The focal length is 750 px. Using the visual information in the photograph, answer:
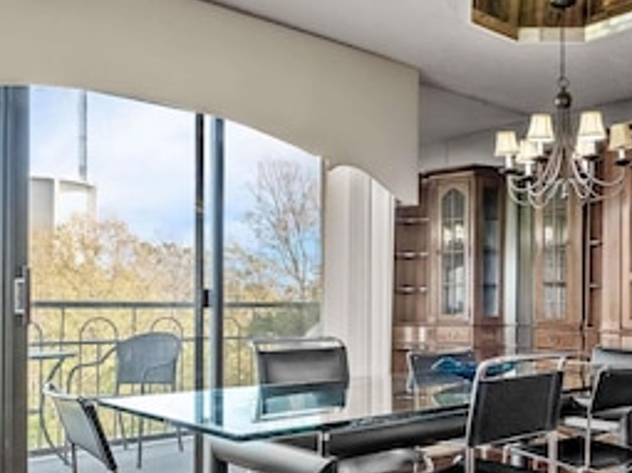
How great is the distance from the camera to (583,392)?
8.97ft

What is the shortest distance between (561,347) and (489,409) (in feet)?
9.83

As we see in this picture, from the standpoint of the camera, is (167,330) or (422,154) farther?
(422,154)

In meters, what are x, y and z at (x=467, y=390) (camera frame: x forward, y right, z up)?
(2.73, 0.57, -0.58)

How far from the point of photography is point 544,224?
517 cm

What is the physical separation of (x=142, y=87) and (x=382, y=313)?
1863mm

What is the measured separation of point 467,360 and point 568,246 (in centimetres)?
170

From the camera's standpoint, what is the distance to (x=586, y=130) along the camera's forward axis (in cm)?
300

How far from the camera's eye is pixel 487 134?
622 cm

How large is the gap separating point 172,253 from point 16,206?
0.75 m

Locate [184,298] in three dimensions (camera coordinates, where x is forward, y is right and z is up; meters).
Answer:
(4.10, -0.65, -0.34)

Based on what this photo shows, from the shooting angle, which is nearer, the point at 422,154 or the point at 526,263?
the point at 526,263

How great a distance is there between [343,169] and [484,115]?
5.25 ft

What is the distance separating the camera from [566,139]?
3.59m

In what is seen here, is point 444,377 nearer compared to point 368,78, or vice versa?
point 444,377

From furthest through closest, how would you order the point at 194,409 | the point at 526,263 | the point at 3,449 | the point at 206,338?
the point at 526,263 > the point at 206,338 > the point at 3,449 > the point at 194,409

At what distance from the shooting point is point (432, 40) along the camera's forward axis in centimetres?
407

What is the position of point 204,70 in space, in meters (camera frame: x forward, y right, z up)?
(3.75, -0.47, 0.75)

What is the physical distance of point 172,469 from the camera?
13.4 feet

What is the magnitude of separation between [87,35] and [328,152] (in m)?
1.23

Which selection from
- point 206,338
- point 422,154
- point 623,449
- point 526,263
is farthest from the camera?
point 422,154

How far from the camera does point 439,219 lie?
5954mm

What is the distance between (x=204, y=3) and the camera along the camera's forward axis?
378cm
